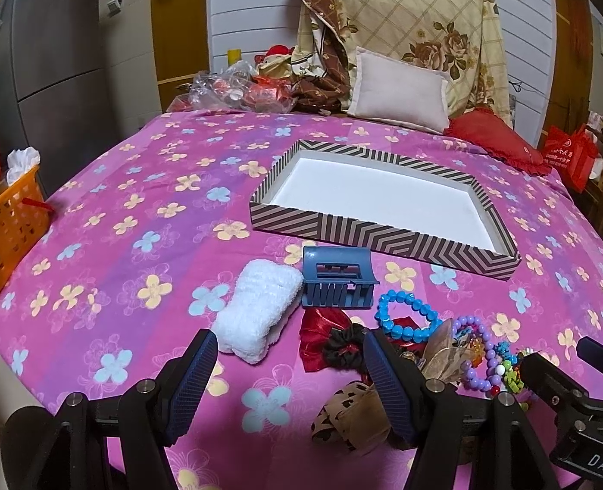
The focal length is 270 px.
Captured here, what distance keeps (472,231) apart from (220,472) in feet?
1.333

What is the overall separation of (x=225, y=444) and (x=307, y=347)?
0.095 meters

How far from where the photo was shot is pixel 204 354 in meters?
0.091

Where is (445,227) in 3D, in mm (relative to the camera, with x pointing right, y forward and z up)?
(201, 331, 27)

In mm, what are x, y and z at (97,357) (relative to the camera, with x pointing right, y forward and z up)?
(-185, 172, -99)

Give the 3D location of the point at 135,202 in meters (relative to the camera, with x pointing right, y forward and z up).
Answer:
(-0.265, 0.365, 0.073)

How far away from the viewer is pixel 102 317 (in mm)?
205

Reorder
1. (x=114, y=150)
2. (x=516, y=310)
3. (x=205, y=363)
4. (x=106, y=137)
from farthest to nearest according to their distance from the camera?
1. (x=106, y=137)
2. (x=114, y=150)
3. (x=516, y=310)
4. (x=205, y=363)

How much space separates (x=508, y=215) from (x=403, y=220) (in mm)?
258

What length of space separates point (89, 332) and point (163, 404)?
21.7cm

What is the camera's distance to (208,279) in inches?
9.90

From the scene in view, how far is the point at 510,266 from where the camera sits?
24.3 centimetres

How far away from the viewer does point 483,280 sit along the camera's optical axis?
25.9 cm

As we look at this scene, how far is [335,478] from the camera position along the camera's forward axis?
0.398ft

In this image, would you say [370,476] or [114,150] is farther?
[114,150]

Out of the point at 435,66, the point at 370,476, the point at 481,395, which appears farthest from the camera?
the point at 435,66

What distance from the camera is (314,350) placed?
18.8 cm

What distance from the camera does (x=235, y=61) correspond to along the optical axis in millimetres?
1006

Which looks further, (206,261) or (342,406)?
(206,261)

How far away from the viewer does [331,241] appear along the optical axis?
293 millimetres

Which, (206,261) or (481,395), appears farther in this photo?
(206,261)

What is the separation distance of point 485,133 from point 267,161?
2.563 feet

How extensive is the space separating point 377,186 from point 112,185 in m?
0.494
